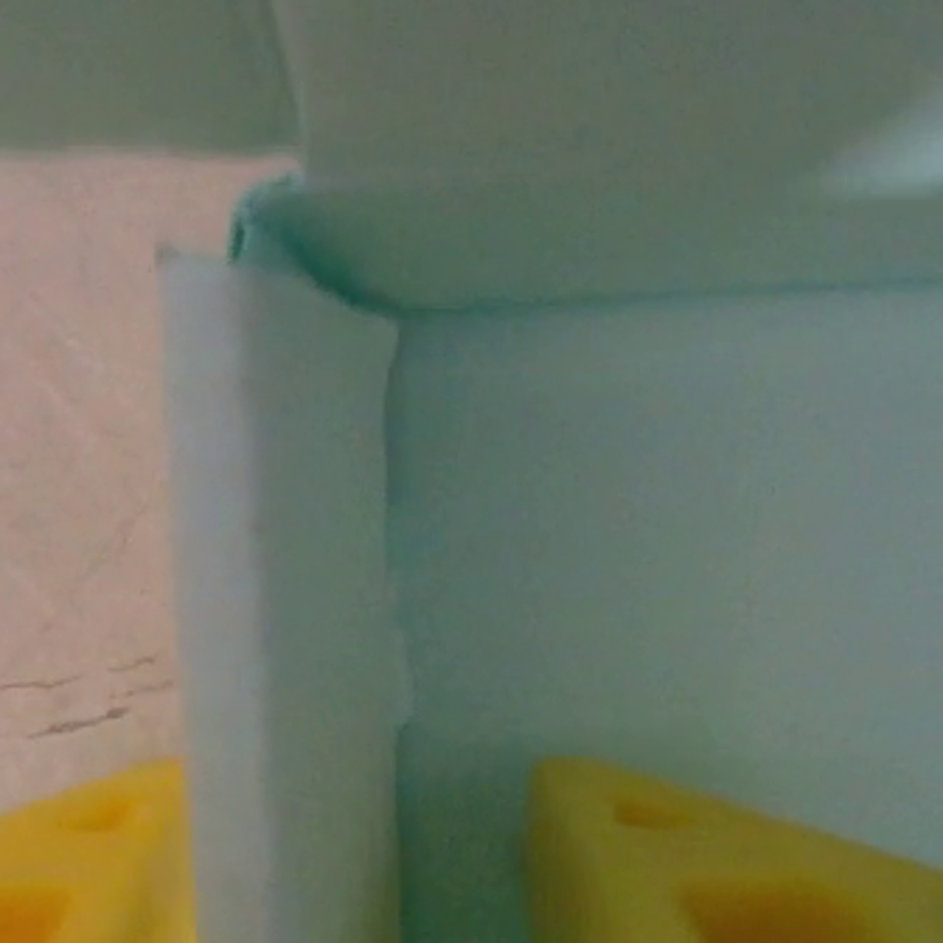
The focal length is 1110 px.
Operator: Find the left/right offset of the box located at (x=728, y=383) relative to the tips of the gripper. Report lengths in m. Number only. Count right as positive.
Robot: +0.029
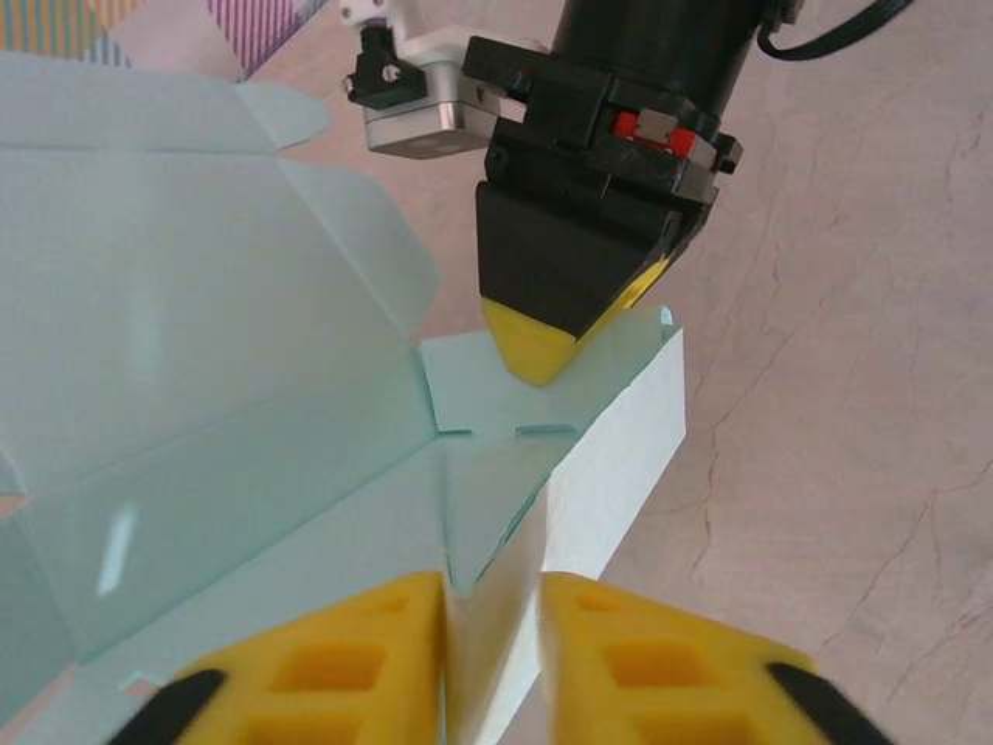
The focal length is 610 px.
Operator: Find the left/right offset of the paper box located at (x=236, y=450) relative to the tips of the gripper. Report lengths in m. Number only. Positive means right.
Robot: -0.078
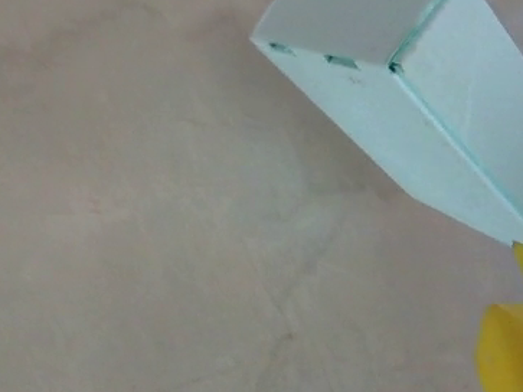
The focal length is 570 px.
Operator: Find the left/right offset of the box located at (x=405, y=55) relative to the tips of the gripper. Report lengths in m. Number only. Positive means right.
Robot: +0.065
